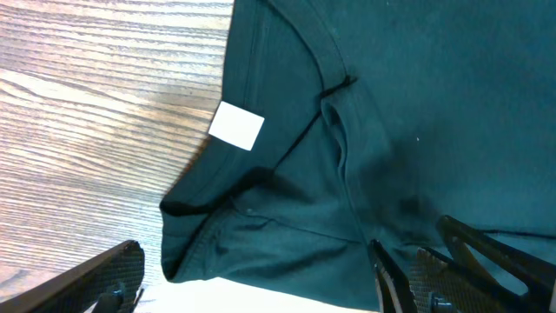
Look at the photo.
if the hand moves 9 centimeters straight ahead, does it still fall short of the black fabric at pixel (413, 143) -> yes
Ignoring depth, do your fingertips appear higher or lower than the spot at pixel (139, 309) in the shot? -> higher
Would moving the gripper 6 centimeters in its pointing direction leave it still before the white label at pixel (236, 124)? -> yes
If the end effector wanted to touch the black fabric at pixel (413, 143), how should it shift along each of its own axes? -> right by 11.3 centimeters / down by 2.1 centimeters / forward by 14.6 centimeters
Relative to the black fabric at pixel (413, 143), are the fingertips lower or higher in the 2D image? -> lower
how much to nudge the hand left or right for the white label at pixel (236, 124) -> left by 3.2 centimeters
